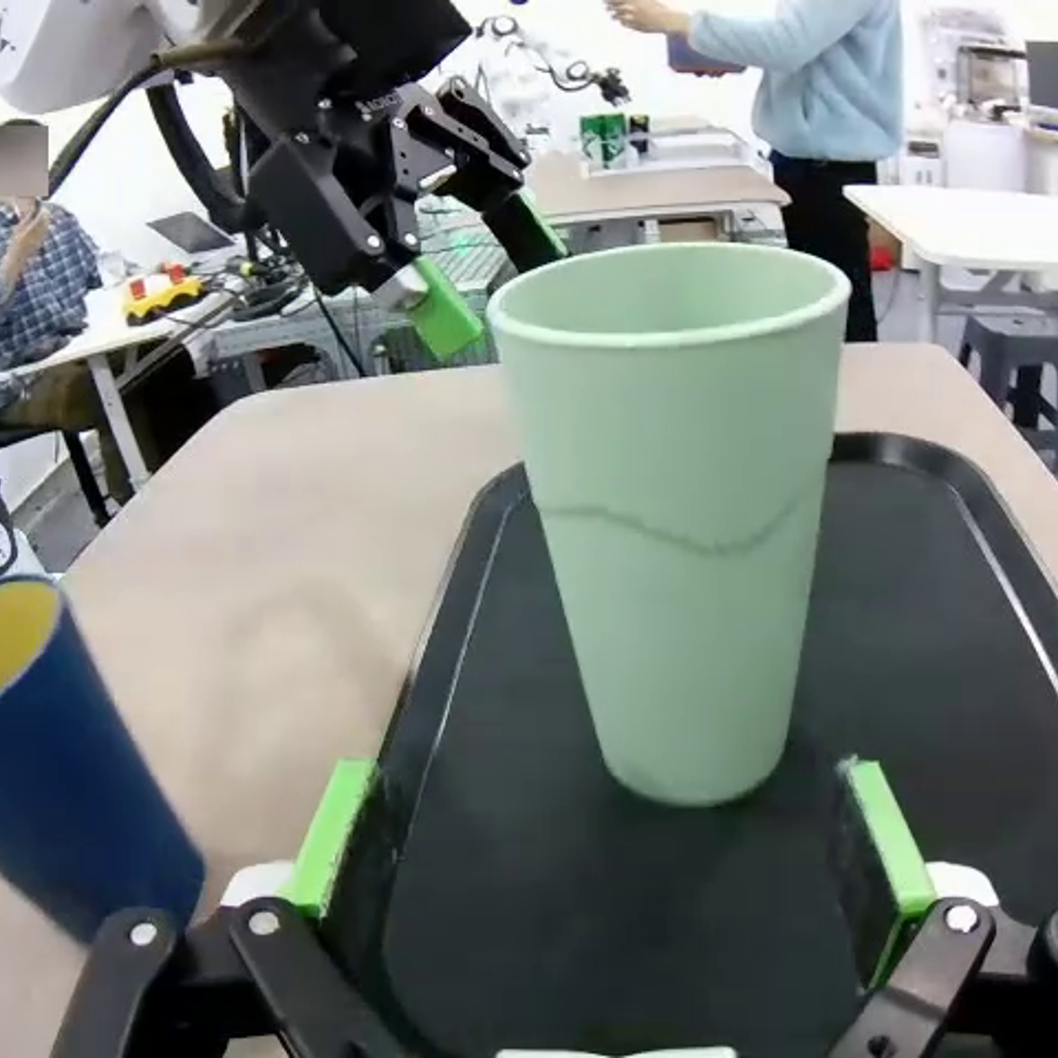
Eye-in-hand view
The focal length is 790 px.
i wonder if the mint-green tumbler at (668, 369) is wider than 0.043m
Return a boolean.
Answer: True
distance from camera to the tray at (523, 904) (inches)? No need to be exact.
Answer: I'd estimate 9in.
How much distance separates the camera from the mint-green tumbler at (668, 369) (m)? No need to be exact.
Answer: Depth: 0.16m.
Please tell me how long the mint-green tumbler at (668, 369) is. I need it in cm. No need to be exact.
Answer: About 17cm.
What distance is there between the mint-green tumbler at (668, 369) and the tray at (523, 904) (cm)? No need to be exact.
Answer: approx 16cm
